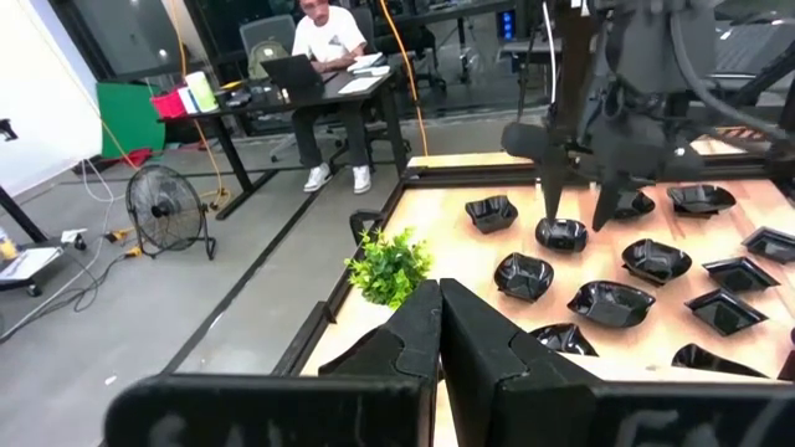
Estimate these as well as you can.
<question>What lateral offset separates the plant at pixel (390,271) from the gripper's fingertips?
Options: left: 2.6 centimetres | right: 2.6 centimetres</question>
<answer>left: 2.6 centimetres</answer>
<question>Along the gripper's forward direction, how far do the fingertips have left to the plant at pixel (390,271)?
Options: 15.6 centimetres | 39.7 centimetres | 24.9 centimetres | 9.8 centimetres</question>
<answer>39.7 centimetres</answer>
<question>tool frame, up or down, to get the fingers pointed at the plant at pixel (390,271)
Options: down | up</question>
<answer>down</answer>
